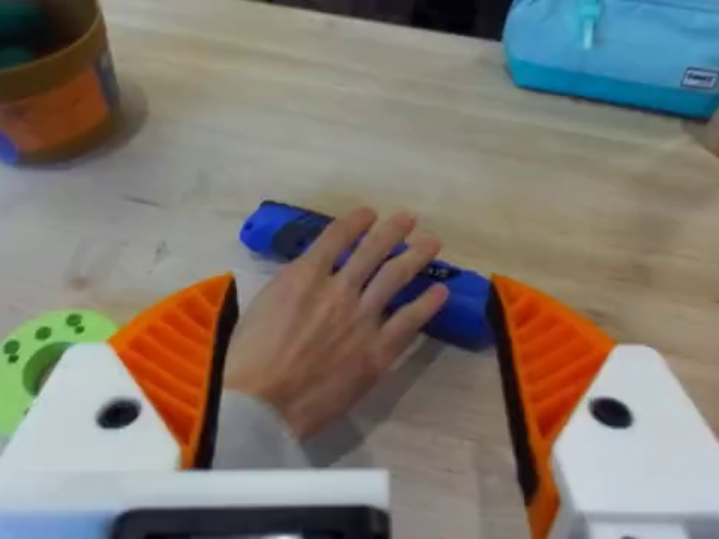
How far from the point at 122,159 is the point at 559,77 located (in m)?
0.40

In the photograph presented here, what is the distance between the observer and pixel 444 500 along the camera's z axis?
1.506 feet

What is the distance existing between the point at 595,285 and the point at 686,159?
0.441 ft

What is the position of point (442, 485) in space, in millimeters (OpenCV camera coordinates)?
(69, 180, 459)

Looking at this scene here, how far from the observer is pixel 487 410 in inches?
18.13

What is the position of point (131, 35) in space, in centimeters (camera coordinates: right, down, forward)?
(-19.9, -20.4, 47.0)

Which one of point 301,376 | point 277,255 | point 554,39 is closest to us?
point 301,376

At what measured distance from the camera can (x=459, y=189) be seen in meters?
0.46

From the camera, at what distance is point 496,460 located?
46.1 centimetres

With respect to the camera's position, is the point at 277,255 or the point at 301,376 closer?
the point at 301,376

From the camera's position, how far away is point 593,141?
46.6cm

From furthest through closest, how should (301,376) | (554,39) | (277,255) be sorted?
(554,39) → (277,255) → (301,376)

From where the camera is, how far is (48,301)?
1.451 feet

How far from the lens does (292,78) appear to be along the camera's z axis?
0.46 metres

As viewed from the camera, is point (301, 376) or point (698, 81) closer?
point (301, 376)

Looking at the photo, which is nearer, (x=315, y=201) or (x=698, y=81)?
(x=315, y=201)

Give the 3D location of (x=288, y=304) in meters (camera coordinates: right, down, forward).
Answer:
(-0.043, 0.021, 0.329)

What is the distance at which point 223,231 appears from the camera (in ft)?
1.48

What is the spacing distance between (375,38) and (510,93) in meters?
0.12

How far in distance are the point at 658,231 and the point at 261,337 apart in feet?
1.16

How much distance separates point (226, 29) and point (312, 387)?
328mm

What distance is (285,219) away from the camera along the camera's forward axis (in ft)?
1.41

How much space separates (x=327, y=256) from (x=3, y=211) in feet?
0.94
